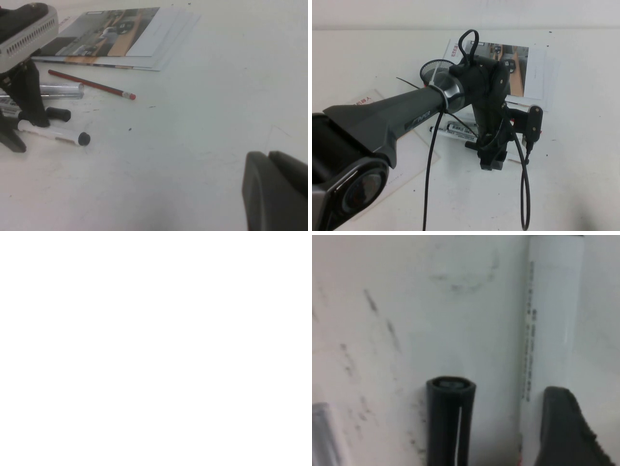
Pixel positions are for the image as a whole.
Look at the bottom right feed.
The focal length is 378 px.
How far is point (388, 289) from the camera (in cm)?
12.6
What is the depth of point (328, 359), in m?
0.131
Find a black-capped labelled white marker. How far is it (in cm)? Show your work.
Position in the image: (450, 426)
Endpoints: (427, 429), (470, 429)
Span in pixels = 470 - 427 = 43 px
Real span ≈ 1.4 cm
Depth = focal length * real span / span in pixels = 378 * 1.4 / 43 = 12.3 cm
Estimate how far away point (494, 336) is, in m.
0.129
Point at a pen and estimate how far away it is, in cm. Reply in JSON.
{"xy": [552, 307], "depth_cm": 11.9}
